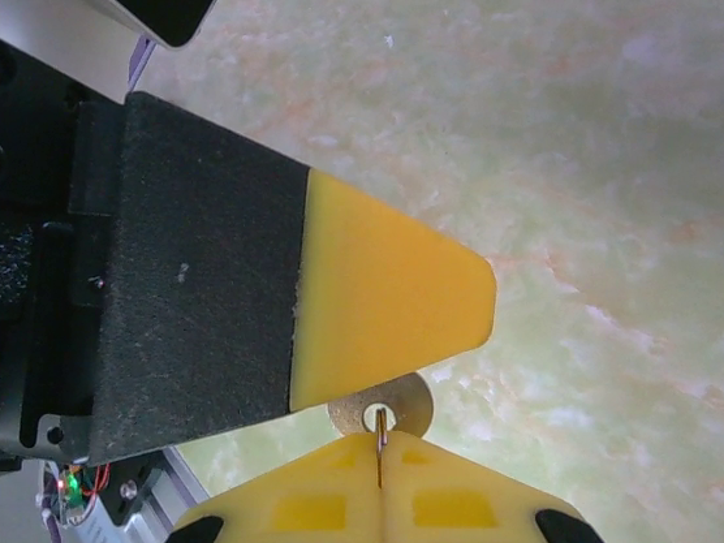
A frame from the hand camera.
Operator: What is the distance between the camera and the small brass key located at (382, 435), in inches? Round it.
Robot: 3
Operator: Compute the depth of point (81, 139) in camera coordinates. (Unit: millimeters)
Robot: 83
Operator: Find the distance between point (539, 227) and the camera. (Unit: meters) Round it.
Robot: 0.29
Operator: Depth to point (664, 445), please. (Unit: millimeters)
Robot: 234
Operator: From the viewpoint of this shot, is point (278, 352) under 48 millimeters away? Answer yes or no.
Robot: No.
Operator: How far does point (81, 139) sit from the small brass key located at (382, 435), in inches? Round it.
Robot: 3
